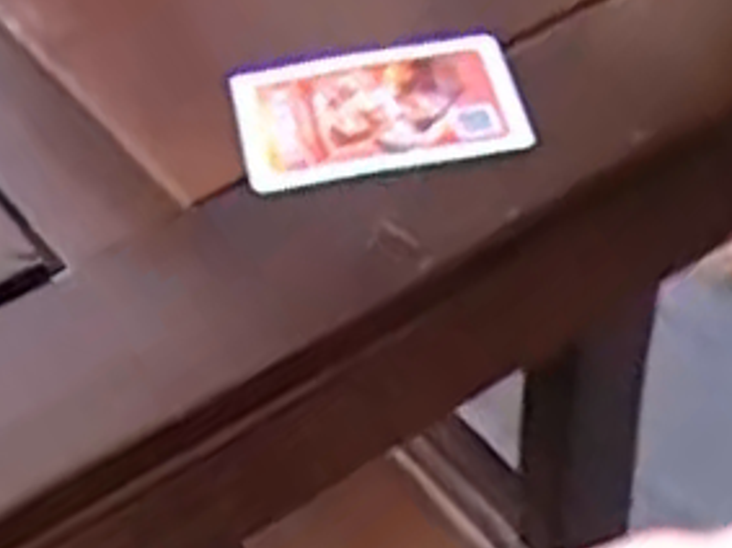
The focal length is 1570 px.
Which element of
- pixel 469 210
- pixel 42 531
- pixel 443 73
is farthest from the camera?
pixel 443 73

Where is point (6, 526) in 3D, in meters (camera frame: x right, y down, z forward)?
(-0.093, 0.065, 0.410)

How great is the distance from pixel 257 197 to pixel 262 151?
2.0 cm

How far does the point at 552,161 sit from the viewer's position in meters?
0.48

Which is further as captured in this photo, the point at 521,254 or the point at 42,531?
the point at 521,254

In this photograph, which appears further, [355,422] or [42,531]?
[355,422]

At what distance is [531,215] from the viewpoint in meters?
0.47

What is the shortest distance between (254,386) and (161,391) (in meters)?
0.03

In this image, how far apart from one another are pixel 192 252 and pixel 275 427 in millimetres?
57

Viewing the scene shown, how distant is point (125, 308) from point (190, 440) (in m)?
0.04

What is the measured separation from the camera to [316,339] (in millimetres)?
439

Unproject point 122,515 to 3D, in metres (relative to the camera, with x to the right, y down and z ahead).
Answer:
(-0.067, 0.067, 0.437)

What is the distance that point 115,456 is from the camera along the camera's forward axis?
0.42 meters

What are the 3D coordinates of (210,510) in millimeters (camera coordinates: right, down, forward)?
(-46, 70, 465)

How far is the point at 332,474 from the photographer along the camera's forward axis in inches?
19.68

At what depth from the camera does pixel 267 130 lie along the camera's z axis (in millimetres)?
499

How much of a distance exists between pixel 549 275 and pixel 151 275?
0.425ft

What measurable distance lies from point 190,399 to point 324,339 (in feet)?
0.14

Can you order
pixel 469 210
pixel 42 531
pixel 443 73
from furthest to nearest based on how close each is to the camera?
pixel 443 73 → pixel 469 210 → pixel 42 531

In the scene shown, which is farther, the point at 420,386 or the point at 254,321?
the point at 420,386

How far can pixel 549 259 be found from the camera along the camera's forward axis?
496mm

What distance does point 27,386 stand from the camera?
0.43 metres

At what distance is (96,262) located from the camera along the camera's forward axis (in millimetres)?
469
